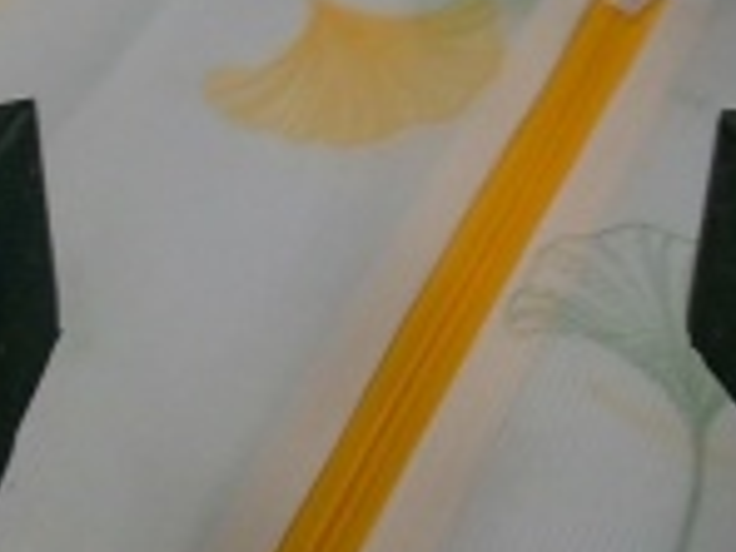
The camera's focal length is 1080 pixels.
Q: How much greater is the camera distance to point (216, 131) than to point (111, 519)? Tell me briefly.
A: 1.2 in, approximately.
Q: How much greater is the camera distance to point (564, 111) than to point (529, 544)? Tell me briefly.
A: 1.3 in, approximately.
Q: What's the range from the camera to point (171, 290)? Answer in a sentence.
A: That's 6.7 in.
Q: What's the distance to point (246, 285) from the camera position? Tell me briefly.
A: Close to 6.7 in.
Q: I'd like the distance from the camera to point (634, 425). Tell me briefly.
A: Somewhere near 6.5 in.
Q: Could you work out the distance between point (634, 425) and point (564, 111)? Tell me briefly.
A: ~2.2 in
